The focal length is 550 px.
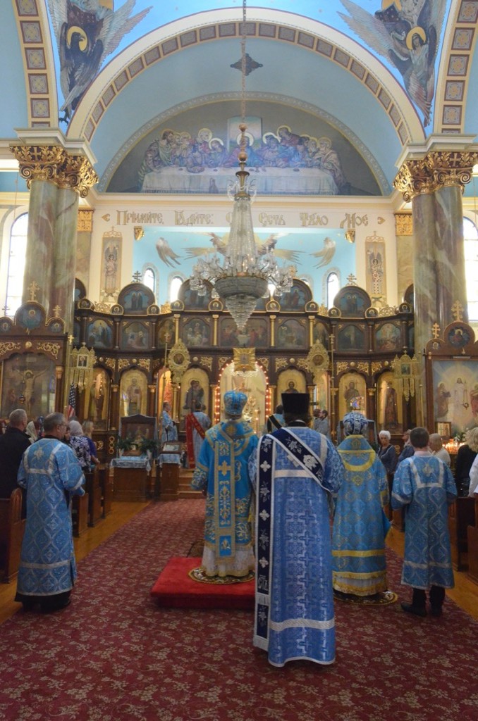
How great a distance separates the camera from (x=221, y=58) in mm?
18469

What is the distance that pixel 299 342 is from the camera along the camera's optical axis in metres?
17.2

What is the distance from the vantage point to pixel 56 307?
13.0 metres

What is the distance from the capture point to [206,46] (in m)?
17.8

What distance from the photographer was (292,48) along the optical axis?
17.8 metres

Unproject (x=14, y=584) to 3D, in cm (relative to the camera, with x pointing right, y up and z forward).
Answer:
(-239, -238, 582)

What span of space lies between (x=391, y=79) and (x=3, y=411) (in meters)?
14.1

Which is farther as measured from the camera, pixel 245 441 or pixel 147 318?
pixel 147 318

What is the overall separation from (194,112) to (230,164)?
2.49m

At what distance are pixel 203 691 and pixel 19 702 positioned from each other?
1109 millimetres

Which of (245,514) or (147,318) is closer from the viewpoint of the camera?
(245,514)

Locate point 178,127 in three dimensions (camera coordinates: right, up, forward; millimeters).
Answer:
(-2282, 8747, 20500)

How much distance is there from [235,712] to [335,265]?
19810 mm

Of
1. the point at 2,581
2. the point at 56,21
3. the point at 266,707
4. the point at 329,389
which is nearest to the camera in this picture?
the point at 266,707

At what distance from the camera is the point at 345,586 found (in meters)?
5.35

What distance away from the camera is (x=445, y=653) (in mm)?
4113

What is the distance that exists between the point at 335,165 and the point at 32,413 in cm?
1407

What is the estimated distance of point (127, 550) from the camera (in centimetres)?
711

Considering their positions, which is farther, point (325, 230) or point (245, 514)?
point (325, 230)

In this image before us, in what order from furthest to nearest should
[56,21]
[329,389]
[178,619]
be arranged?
[329,389]
[56,21]
[178,619]

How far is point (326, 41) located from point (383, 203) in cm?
544

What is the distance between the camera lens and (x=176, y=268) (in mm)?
22766

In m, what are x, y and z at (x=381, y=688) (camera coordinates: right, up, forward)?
(0.92, -2.13, 3.55)
